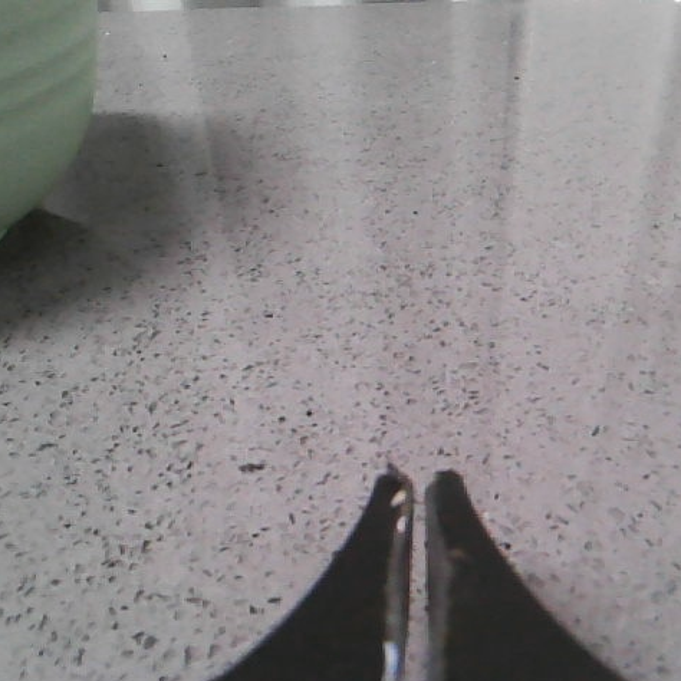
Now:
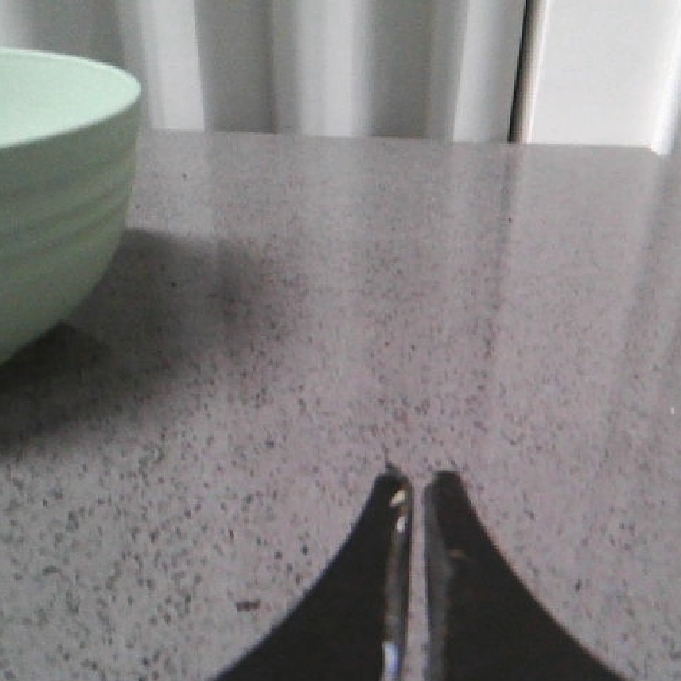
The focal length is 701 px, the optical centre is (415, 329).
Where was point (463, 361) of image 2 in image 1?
[469, 223]
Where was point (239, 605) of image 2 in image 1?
[243, 468]
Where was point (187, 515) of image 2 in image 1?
[185, 386]
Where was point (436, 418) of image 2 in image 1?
[442, 281]
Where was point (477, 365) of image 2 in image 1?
[485, 226]
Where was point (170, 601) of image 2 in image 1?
[171, 468]
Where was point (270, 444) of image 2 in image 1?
[269, 315]
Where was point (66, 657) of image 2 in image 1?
[67, 525]
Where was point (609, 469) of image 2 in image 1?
[628, 318]
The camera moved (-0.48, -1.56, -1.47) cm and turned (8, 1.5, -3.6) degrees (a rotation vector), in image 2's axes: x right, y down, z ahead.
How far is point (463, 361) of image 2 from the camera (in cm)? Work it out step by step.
Same point in image 1: (469, 223)
Lens distortion: small
Without the rotation = (469, 223) rotated by (-8, -1.5, 3.6) degrees = (453, 325)
Disparity in y = 325 - 361 = -36 px
Pixels from centre = 325 - 329 = -4 px
Depth = (focal length × move down - pixels from centre × move ahead) / disparity = (701 × (-1.56) - (-4) × (-1.47)) / (-36) = (-1093.56 - 5.88) / (-36) = -1099.44 / (-36) = 30.5 cm
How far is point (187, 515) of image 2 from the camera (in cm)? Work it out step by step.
Same point in image 1: (185, 386)
Lens distortion: small
Without the rotation = (185, 386) rotated by (-8, -1.5, 3.6) degrees = (153, 472)
Disparity in y = 472 - 515 = -43 px
Pixels from centre = 472 - 329 = 143 px
Depth = (focal length × move down - pixels from centre × move ahead) / disparity = (701 × (-1.56) - 143 × (-1.47)) / (-43) = (-1093.56 - (-210.21)) / (-43) = -883.35 / (-43) = 20.5 cm
